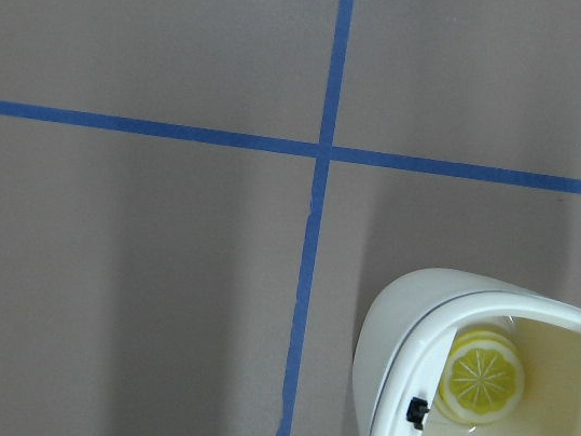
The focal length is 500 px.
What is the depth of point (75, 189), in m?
0.363
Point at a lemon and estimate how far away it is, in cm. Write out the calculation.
Location: (486, 381)
Endpoints: (469, 424), (499, 333)
Apparent span = sqrt((499 - 469)^2 + (424 - 333)^2) = 96 px
Physical span: about 6.7 cm
Depth = focal length * physical span / apparent span = 500 * 6.7 / 96 = 34.9 cm
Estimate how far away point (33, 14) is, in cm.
35.9
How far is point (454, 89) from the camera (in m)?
0.354
